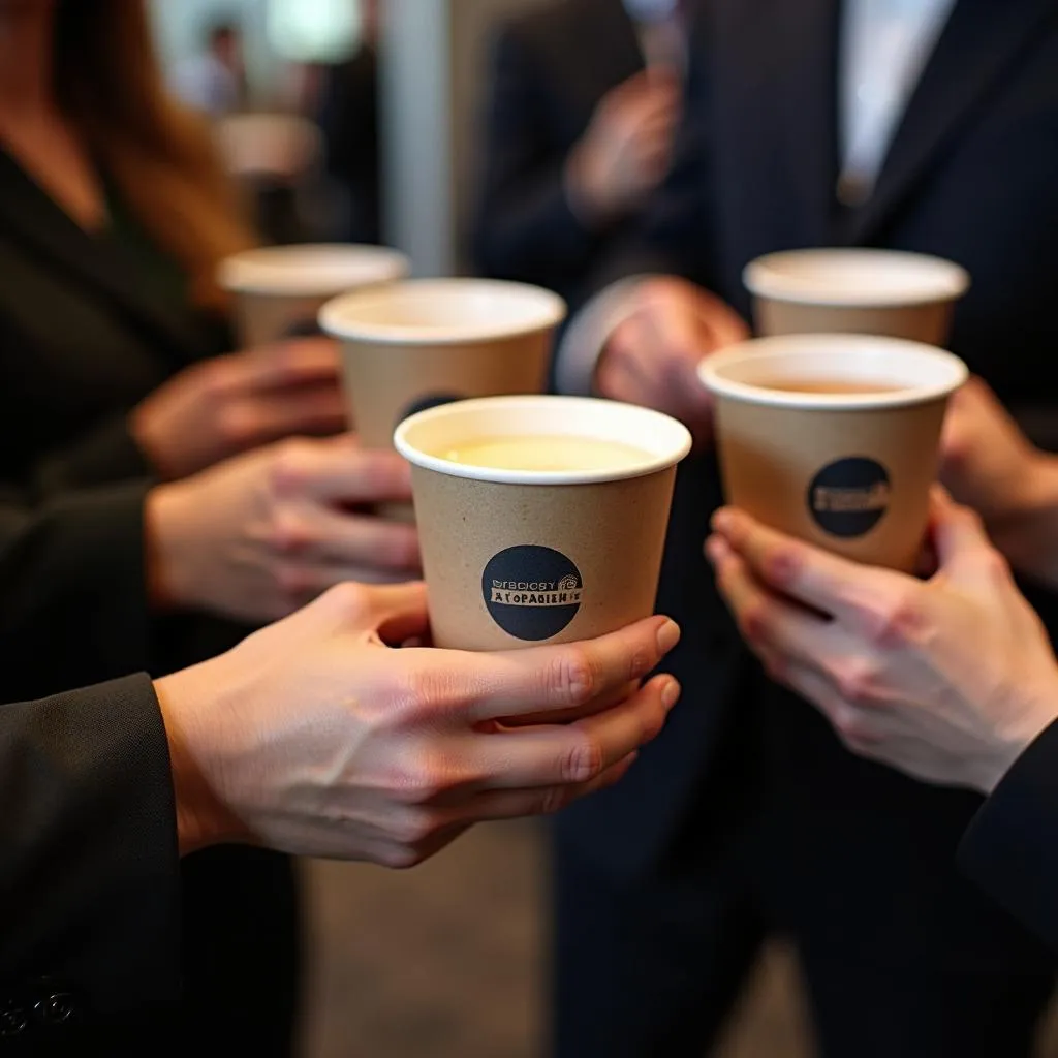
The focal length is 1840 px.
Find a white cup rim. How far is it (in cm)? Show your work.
Position in the image: (565, 424)
Opposite edges: (394, 434), (690, 438)
Apparent span = √((690 − 394)² + (438 − 434)²) = 296 px
Physical span ≈ 9.2 cm
Depth = focal length × physical span / apparent span = 1840 × 9.2 / 296 = 57.2 cm
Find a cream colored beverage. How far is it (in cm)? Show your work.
Position in the image: (546, 453)
Opposite edges: (436, 453), (648, 455)
Apparent span = √((648 − 436)² + (455 − 453)²) = 212 px
Physical span ≈ 6.6 cm
Depth = focal length × physical span / apparent span = 1840 × 6.6 / 212 = 57.3 cm
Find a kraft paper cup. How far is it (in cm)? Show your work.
Position in the image: (539, 523)
Opposite edges: (424, 559), (688, 450)
Apparent span = √((688 − 424)² + (559 − 450)²) = 286 px
Physical span ≈ 8.3 cm
Depth = focal length × physical span / apparent span = 1840 × 8.3 / 286 = 53.4 cm
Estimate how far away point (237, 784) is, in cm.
54.9
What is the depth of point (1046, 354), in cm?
77.7
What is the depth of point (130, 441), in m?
0.753
